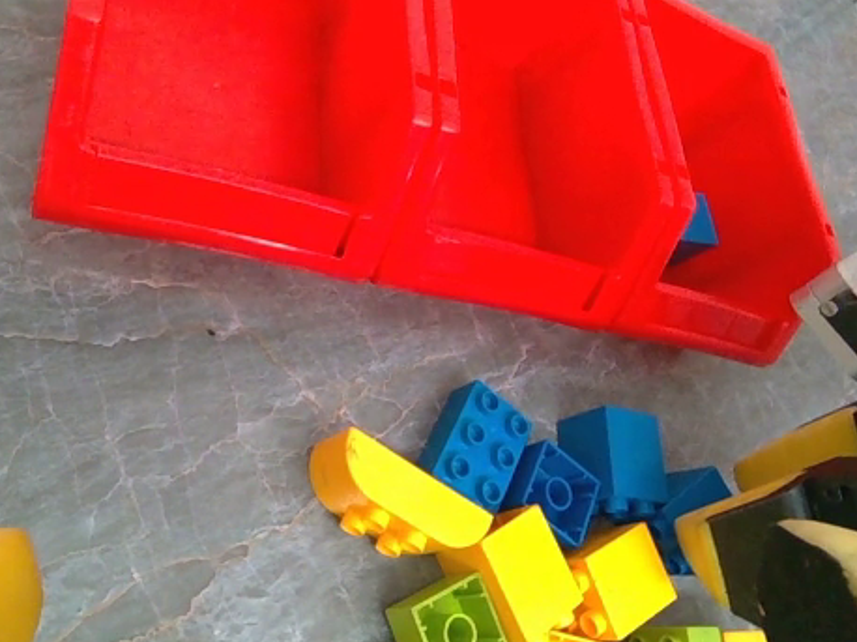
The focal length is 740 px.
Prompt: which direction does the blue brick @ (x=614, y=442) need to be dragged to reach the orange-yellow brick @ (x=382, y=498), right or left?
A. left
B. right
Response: A

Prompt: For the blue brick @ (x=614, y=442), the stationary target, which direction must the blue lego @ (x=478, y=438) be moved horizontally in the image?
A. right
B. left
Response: A

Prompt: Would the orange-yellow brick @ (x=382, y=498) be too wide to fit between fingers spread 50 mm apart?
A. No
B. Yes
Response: A

